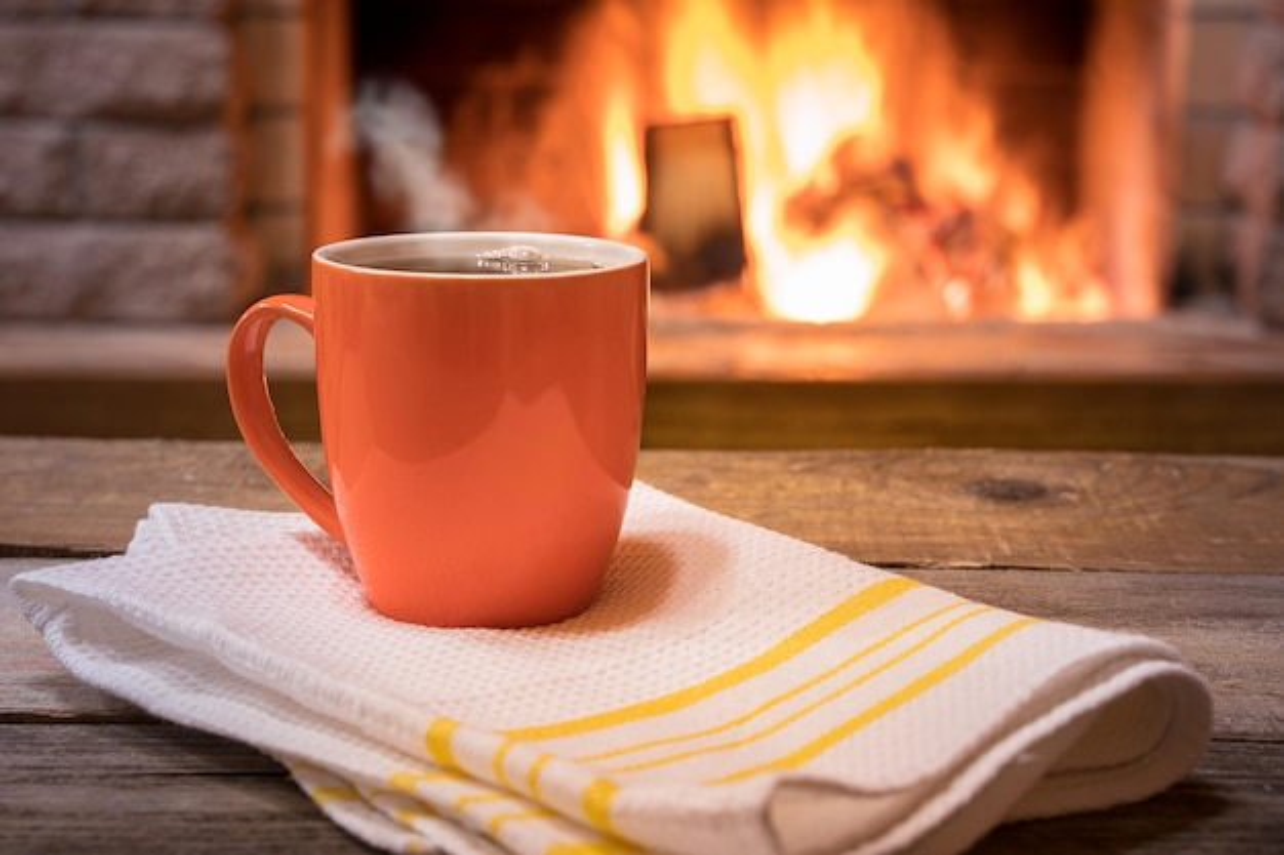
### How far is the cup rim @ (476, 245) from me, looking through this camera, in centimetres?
Estimated at 66.2 centimetres.

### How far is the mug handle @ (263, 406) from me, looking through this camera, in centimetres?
Estimated at 66.6 centimetres.

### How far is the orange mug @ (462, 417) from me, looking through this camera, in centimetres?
Estimated at 60.7 centimetres.

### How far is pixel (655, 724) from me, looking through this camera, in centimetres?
Estimated at 56.1 centimetres.

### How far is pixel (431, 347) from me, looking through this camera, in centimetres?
Estimated at 60.3 centimetres.

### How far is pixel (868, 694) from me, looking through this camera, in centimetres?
Estimated at 56.8 centimetres.

